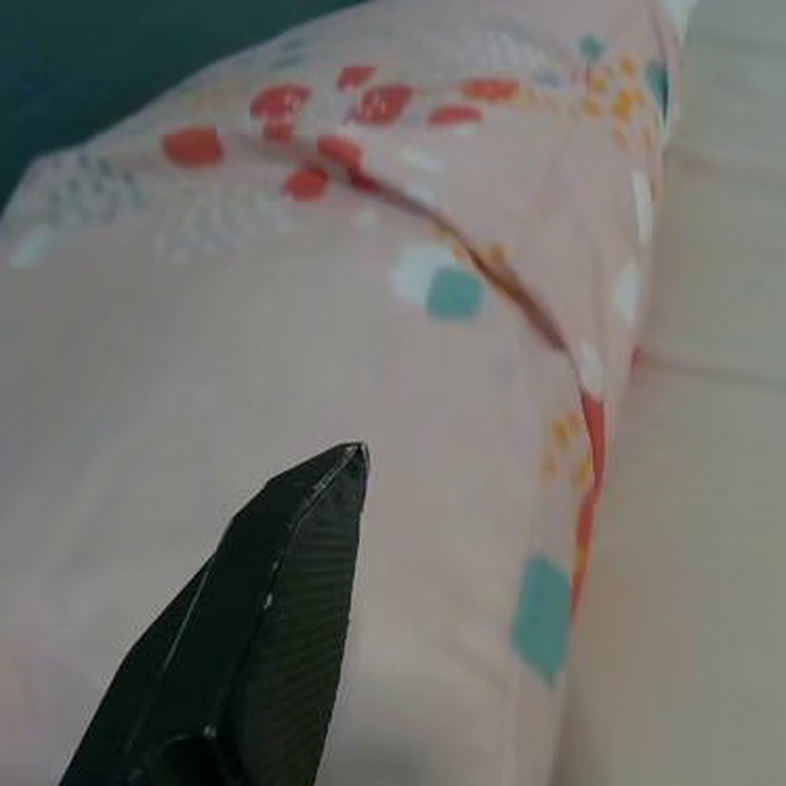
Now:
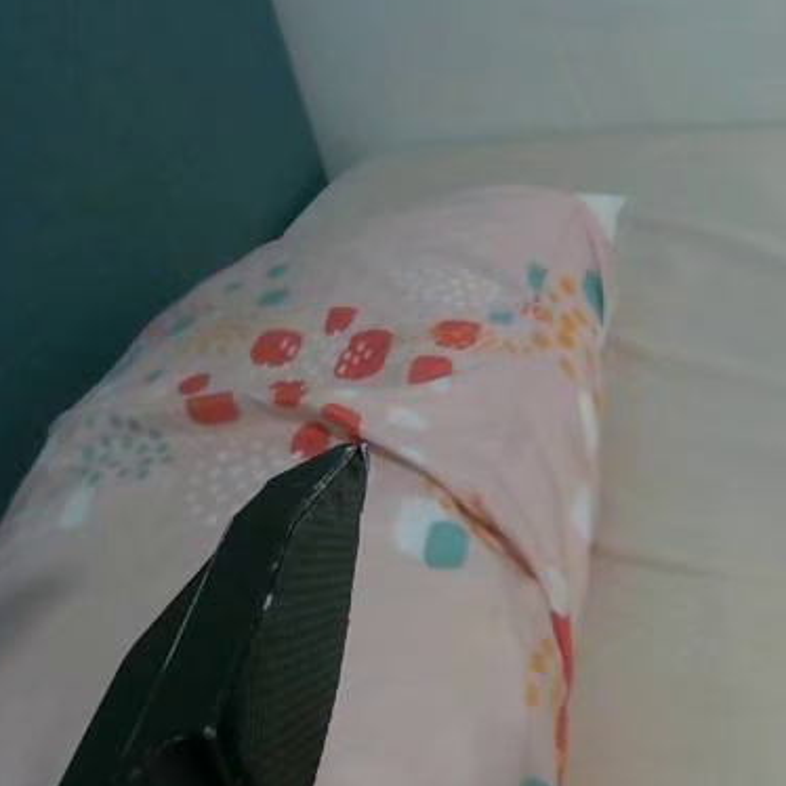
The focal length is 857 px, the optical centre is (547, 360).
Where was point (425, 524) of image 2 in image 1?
[431, 269]
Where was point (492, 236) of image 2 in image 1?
[542, 8]
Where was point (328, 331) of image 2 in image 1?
[341, 86]
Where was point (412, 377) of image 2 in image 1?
[432, 122]
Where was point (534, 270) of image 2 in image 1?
[589, 43]
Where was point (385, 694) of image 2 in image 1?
[360, 439]
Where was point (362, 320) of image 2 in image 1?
[380, 77]
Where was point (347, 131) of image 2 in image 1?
out of view
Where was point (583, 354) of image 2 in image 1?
[640, 133]
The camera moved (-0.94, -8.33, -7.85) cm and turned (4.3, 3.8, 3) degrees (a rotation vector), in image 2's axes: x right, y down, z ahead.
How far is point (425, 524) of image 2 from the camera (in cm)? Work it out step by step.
Same point in image 1: (431, 269)
Lens distortion: small
Corrected for the turn = (431, 269) rotated by (-4.3, -3.8, -3) degrees = (370, 341)
Disparity in y = 341 - 524 = -183 px
Pixels from centre = 341 - 360 = -19 px
Depth = (focal length · move down - pixels from centre · move ahead) / disparity = (857 · (-8.33) - (-19) · (-7.85)) / (-183) = (-7138.81 - 149.15) / (-183) = -7287.96 / (-183) = 39.8 cm
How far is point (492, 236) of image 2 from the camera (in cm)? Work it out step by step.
Same point in image 1: (542, 8)
Lens distortion: small
Corrected for the turn = (542, 8) rotated by (-4.3, -3.8, -3) degrees = (470, 82)
Disparity in y = 82 - 236 = -154 px
Pixels from centre = 82 - 360 = -278 px
Depth = (focal length · move down - pixels from centre · move ahead) / disparity = (857 · (-8.33) - (-278) · (-7.85)) / (-154) = (-7138.81 - 2182.3) / (-154) = -9321.11 / (-154) = 60.5 cm
